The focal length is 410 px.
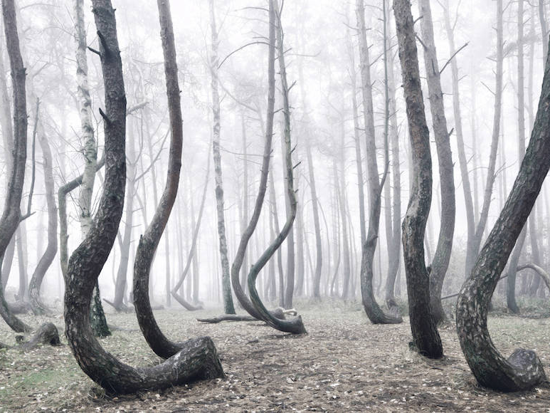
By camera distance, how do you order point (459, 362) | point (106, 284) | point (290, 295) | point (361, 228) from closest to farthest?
1. point (459, 362)
2. point (290, 295)
3. point (361, 228)
4. point (106, 284)

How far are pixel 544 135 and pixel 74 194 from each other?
11.8 metres

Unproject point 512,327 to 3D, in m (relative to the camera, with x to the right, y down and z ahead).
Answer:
(5.03, 2.57, 8.65)

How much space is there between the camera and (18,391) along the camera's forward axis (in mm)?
4314

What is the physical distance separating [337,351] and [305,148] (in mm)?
18854

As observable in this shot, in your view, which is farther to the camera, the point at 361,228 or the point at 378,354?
the point at 361,228

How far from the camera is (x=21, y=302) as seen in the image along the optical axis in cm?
1337

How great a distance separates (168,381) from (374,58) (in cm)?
2273

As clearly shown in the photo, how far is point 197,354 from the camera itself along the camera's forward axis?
497 cm

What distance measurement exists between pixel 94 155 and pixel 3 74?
8.17m

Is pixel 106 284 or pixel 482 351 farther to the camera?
pixel 106 284

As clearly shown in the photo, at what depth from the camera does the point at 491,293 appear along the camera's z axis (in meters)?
4.29

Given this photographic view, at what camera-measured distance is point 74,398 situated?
404 cm

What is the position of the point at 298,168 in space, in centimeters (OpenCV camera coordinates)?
(153, -249, 2650)

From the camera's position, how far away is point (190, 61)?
1868cm

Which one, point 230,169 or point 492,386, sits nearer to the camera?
point 492,386

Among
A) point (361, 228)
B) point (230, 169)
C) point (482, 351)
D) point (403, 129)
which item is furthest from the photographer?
point (230, 169)

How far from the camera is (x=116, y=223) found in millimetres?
4355

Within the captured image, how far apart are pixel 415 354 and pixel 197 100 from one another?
14.2 m

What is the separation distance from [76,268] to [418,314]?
164 inches

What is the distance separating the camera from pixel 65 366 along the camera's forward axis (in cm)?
548

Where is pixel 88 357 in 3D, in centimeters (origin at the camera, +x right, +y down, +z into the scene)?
(-185, 150, 401)

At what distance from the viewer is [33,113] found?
52.1ft
